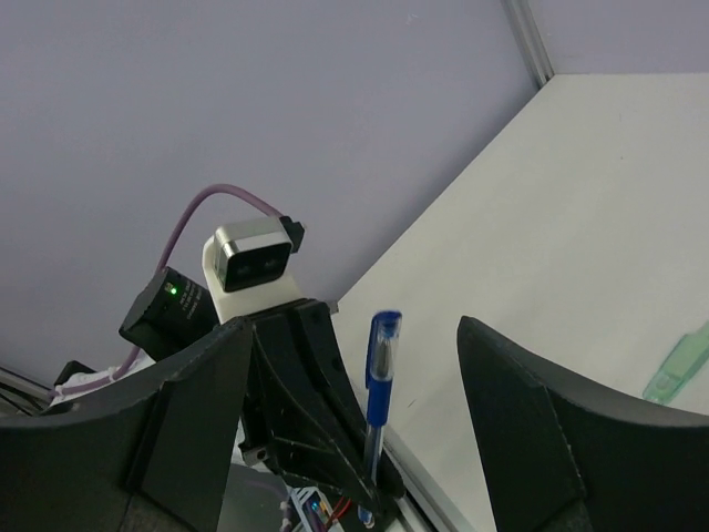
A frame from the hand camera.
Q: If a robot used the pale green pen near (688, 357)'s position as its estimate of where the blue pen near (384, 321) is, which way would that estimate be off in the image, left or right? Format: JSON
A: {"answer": "right"}
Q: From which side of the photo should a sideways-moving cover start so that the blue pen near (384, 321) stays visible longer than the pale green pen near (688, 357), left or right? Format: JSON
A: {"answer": "right"}
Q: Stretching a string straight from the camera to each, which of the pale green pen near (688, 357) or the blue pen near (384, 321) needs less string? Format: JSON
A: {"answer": "the blue pen"}
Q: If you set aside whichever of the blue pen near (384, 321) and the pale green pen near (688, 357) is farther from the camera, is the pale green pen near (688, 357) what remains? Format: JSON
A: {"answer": "no"}
